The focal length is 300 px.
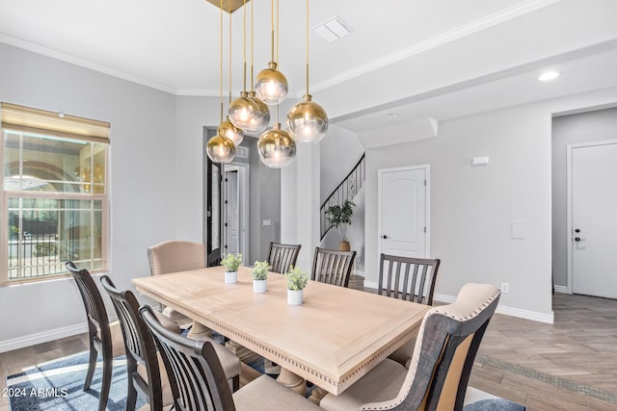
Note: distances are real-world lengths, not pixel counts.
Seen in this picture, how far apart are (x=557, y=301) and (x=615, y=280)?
0.90 metres

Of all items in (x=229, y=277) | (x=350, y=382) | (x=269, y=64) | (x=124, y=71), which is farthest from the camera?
(x=124, y=71)

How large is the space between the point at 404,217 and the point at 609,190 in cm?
279

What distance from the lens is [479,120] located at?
13.2 feet

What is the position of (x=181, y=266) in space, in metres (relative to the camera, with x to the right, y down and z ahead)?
(-1.22, 0.58, 2.91)

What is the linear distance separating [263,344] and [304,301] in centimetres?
56

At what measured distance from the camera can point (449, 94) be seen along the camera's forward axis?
10.8 feet

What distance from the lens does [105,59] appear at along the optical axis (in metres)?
3.16

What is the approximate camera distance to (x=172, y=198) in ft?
12.8

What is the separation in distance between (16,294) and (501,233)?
5.29 metres

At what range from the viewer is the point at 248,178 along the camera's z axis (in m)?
6.27

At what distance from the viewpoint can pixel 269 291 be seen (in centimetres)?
206

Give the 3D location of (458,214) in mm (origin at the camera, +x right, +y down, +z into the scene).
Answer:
(2088, 121, 4211)

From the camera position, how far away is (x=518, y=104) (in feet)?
12.0

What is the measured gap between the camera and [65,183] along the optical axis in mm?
3137

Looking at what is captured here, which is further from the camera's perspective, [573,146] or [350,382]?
[573,146]

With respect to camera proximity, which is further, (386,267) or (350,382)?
(386,267)

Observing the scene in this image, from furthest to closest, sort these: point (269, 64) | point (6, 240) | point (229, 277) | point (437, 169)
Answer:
point (437, 169) > point (6, 240) > point (229, 277) > point (269, 64)

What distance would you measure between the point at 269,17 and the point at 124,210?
2592 millimetres

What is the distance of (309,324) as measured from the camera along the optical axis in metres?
1.46

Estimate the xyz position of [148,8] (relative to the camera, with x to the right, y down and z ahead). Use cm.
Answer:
(-123, -153, 234)

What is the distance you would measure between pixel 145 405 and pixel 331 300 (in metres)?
1.40

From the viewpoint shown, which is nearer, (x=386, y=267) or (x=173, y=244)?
(x=173, y=244)
